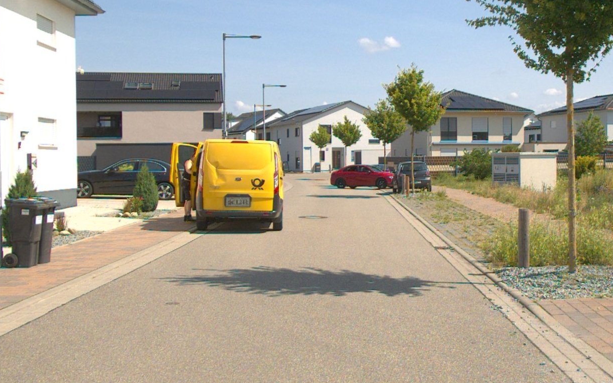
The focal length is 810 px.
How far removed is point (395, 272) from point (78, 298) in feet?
14.8

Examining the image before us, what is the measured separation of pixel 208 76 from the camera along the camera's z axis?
7624 centimetres

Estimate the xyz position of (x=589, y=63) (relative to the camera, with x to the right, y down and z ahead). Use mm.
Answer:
(3749, -1619, 10425)

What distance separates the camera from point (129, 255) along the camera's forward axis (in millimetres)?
13762

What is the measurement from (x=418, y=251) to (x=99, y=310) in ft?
24.2

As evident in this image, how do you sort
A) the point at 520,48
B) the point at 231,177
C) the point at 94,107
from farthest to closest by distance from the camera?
the point at 94,107 > the point at 231,177 > the point at 520,48

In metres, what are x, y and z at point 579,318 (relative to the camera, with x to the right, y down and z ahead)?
(2.79, 1.24, 8.11)

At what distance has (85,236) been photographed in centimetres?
1697

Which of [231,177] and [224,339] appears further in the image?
[231,177]

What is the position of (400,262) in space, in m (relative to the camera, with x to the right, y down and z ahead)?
(1.54, 1.10, 13.10)

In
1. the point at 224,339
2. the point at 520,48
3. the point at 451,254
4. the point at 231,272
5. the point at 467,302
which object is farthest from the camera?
the point at 451,254

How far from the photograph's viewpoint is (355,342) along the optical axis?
7243mm

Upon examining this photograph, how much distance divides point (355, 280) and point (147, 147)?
5963 cm

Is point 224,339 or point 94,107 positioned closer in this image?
point 224,339

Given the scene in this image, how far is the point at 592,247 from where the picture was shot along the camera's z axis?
12.0 m

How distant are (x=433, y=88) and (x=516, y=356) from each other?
29221 mm

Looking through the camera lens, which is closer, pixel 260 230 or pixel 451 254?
pixel 451 254

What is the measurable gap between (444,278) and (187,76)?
2648 inches

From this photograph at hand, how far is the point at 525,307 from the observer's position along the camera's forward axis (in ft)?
29.1

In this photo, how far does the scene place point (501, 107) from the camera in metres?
75.2

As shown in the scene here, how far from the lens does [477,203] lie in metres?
28.3

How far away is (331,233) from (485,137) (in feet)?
202

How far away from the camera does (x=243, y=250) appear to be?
14.9 meters
